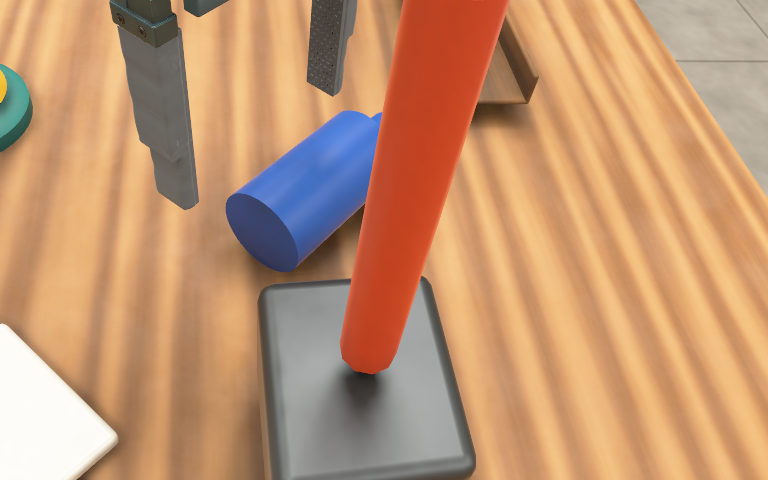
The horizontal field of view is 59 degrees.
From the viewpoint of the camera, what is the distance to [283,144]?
607mm

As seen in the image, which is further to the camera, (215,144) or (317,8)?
(215,144)

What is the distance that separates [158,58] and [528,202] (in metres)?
0.380

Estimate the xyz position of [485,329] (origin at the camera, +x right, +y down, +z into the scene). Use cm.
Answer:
(7.7, 6.8, 51.7)

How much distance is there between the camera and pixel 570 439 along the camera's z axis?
47.1 cm

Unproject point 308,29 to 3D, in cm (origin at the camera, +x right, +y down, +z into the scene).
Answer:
(-7.9, -22.0, 71.6)

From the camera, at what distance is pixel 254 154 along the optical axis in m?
0.595

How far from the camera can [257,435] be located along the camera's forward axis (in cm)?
44.2

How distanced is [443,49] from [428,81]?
0.011m

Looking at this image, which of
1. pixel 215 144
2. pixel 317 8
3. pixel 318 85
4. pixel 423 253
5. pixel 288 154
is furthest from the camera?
pixel 215 144

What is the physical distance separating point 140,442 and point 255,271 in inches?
5.83

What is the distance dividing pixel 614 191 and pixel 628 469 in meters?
0.265

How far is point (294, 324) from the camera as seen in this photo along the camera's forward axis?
1.176ft

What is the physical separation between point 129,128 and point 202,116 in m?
0.063

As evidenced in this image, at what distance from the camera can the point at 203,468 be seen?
424 mm

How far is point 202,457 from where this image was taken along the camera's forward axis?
42.8 centimetres

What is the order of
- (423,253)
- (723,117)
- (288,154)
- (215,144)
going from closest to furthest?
(423,253), (288,154), (215,144), (723,117)

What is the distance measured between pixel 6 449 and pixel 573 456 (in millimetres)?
356

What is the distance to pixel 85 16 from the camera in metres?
0.677

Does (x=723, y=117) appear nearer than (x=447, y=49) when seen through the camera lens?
No

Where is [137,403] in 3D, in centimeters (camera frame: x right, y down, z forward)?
(-16.0, 10.6, 44.3)

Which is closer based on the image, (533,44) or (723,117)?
(533,44)

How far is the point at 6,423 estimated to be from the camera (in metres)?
0.412
